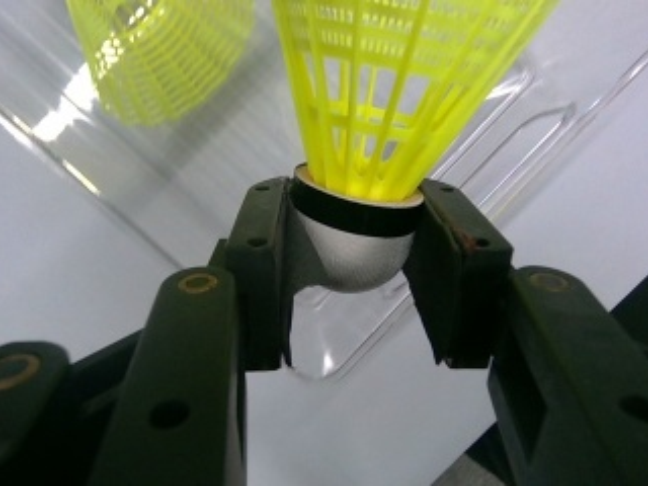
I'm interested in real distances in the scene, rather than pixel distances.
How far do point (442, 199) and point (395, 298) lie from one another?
0.368 ft

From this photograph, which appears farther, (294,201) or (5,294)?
(5,294)

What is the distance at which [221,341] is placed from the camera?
63 mm

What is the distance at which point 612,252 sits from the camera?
214 mm

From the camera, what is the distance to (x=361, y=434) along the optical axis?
21.8cm

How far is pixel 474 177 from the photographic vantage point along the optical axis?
0.202m

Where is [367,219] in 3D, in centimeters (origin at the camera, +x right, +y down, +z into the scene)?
(0.9, -0.5, 9.5)

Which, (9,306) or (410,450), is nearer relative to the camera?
(9,306)

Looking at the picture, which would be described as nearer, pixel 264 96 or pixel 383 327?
pixel 264 96

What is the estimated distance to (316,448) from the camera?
217 mm

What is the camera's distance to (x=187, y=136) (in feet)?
0.618

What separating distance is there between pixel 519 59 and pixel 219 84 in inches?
5.25

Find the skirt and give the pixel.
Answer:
(399, 82)

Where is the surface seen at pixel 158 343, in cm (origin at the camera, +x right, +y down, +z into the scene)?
(-2.3, 1.4, 6.2)

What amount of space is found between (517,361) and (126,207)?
17.0 cm

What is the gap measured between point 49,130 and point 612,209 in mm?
258

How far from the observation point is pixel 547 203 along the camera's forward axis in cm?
20.7

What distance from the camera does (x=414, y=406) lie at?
0.715 ft
